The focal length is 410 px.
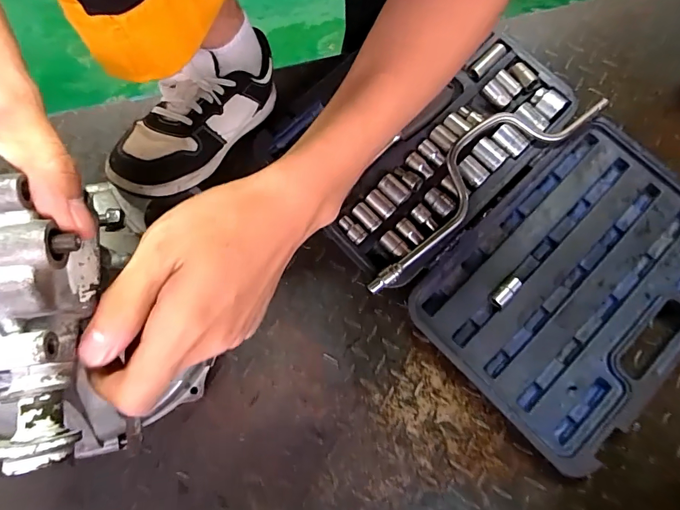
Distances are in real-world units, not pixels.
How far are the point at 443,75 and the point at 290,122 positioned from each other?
0.30m

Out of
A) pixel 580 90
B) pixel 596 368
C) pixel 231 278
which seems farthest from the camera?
pixel 580 90

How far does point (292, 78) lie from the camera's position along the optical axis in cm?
58.0

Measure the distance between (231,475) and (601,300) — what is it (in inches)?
19.02

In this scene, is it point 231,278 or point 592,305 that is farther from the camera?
point 592,305

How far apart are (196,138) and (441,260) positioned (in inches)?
12.50

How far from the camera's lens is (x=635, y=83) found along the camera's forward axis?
57.0 centimetres

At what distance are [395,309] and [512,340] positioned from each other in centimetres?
14.7

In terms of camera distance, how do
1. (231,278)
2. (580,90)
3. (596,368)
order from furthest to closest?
1. (580,90)
2. (596,368)
3. (231,278)

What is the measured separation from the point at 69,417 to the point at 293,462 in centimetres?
23.6

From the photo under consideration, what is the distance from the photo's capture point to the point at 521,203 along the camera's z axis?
0.53m

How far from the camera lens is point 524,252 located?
0.52 metres

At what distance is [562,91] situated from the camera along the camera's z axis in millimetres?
528

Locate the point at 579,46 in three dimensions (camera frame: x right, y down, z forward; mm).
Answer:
(366, -318, 599)

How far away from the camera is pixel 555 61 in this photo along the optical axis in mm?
588

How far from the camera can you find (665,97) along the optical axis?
0.58 m

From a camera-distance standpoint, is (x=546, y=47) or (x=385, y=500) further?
(x=546, y=47)

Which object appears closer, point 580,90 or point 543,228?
point 543,228

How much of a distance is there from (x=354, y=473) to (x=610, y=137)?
0.53 metres

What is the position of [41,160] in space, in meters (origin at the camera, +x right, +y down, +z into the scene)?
(-0.121, -0.039, 0.169)

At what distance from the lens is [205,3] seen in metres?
0.33

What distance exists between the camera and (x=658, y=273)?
0.49m

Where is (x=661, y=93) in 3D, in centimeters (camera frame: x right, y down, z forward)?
(47.9, -24.0, 58.5)
